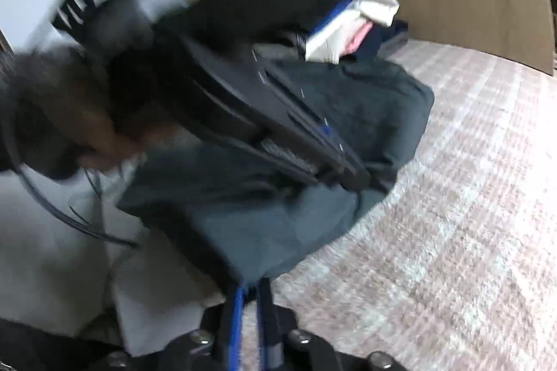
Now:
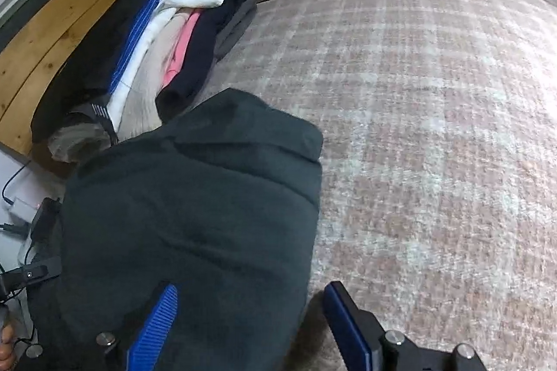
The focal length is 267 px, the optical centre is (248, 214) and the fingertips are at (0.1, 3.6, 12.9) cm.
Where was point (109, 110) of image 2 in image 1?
[306, 44]
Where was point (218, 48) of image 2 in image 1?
[379, 52]
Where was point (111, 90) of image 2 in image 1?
[313, 34]
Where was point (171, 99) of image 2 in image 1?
[346, 62]
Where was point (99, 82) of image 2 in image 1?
[306, 25]
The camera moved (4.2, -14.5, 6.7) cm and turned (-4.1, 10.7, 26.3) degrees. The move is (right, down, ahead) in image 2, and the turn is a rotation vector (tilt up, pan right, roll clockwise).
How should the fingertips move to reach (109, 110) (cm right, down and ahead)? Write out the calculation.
Same point in image 1: (306, 44)
Lens distortion: too large to triangulate
Depth ≈ 20.9 cm
Right of the camera ≈ -12.8 cm
Down from the camera ≈ -9.6 cm
From the fingertips = (right, down, depth) - fingertips = (-12.8, -9.6, 20.9) - (0.1, 3.6, 12.9) = (-12.9, -13.2, 8.0) cm
Between the fingers? no
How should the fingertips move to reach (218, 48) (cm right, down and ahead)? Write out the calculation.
Same point in image 1: (379, 52)
Lens distortion: too large to triangulate
Depth ≈ 26.1 cm
Right of the camera ≈ -3.4 cm
Down from the camera ≈ -18.9 cm
From the fingertips = (right, down, depth) - fingertips = (-3.4, -18.9, 26.1) - (0.1, 3.6, 12.9) = (-3.5, -22.5, 13.2) cm
Between the fingers? no
